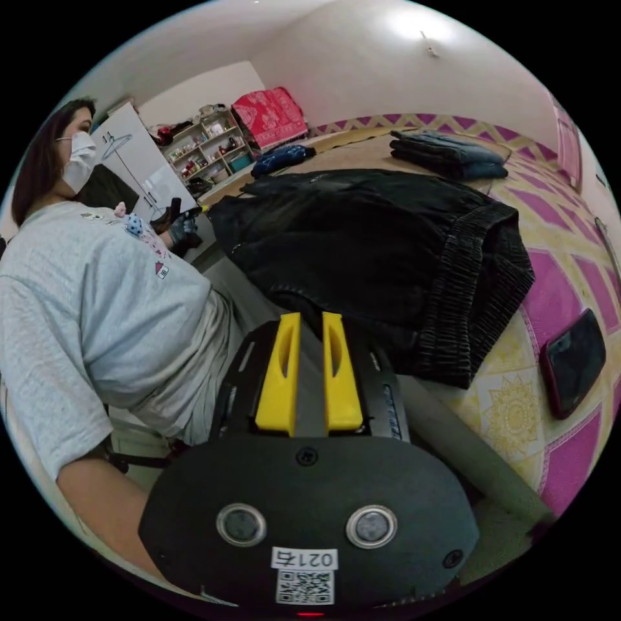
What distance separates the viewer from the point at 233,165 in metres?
2.343

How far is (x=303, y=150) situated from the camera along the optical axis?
802 millimetres

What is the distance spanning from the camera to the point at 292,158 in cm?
80.9
